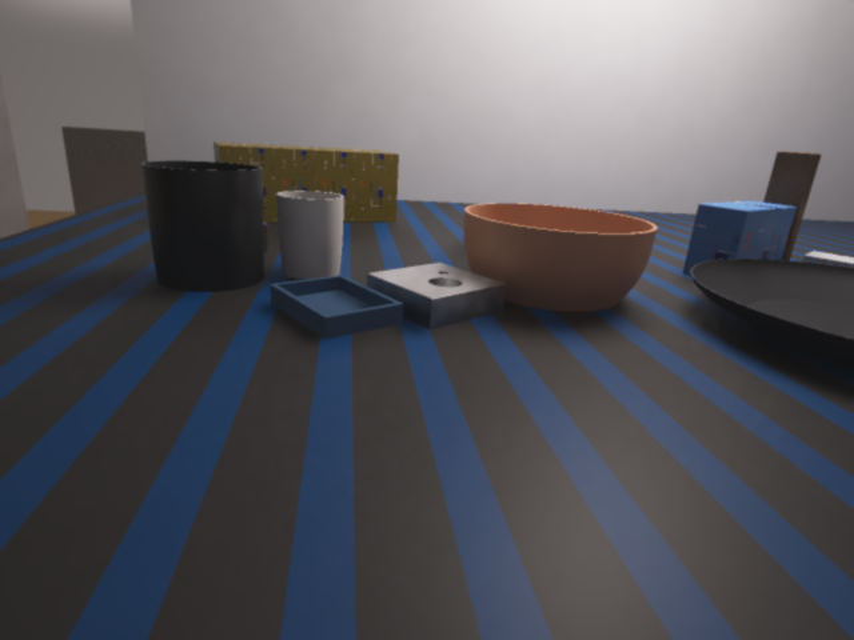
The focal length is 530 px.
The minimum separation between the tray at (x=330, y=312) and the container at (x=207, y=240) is 45 millimetres.
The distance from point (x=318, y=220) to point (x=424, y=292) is 136 millimetres.
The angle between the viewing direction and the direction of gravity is 70°.
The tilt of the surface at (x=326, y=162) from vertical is 0°.
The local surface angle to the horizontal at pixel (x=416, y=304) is 90°.
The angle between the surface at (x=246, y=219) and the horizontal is 89°.
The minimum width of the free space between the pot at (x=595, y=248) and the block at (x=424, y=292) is 10 millimetres.
